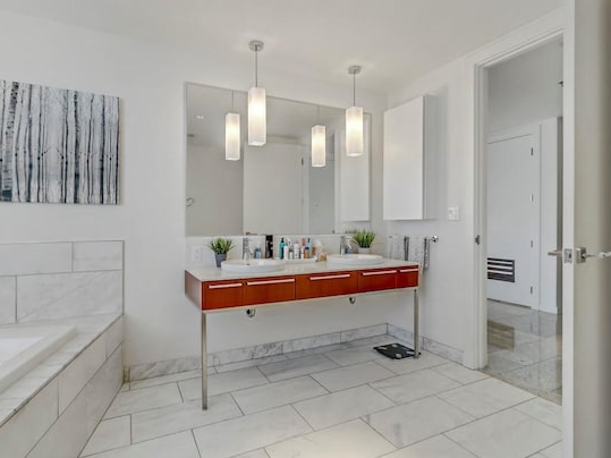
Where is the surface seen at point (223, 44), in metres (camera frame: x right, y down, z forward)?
(-0.58, -1.29, 2.40)

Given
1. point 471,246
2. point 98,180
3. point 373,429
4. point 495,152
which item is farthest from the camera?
point 495,152

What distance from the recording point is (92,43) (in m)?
2.16

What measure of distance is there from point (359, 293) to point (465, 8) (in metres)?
1.88

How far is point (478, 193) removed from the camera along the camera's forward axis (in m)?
2.61

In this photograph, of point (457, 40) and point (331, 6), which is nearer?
point (331, 6)

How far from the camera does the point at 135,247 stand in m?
2.28

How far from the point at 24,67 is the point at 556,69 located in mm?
4053

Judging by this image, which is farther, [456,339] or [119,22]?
[456,339]

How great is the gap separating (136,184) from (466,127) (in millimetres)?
2414

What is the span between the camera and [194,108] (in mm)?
2489

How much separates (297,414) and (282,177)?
1737 millimetres

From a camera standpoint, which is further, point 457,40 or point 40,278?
point 457,40

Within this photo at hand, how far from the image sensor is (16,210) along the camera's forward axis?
1.96 meters

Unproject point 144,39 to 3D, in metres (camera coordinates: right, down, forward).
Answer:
(-1.10, -1.29, 2.29)

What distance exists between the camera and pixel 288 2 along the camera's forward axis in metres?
1.95

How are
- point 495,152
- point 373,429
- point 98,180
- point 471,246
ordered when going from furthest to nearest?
point 495,152
point 471,246
point 98,180
point 373,429

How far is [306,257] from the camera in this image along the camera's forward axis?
2839mm

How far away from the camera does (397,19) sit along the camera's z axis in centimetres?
216

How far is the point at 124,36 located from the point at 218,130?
2.76 feet

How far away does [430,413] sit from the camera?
1.98 metres

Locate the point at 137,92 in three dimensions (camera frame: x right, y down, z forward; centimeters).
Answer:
(-115, -93, 229)

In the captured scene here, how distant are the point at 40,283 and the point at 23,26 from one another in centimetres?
156
